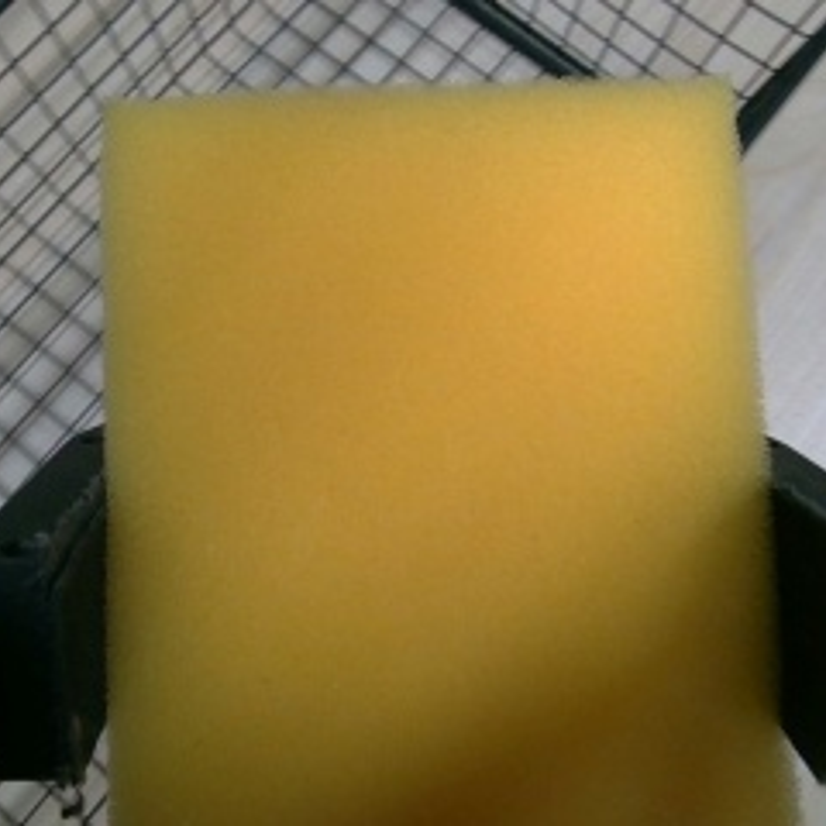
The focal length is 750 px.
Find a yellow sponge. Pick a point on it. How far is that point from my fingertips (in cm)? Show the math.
Where the fingertips would meet: pixel (414, 463), depth ≈ 11.4 cm
Yellow sponge: pixel (431, 449), depth ≈ 7.5 cm
Ahead = object depth - fingertip depth = 7.5 - 11.4 = -3.9 cm
Right of the fingertips ≈ -0.2 cm
Down from the fingertips ≈ -0.4 cm
Distance = sqrt(ahead^2 + right^2 + down^2) = sqrt((-3.9)^2 + (-0.2)^2 + (-0.4)^2) = 3.9 cm
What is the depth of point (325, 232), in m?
0.076
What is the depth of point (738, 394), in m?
0.077
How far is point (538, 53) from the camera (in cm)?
24.1
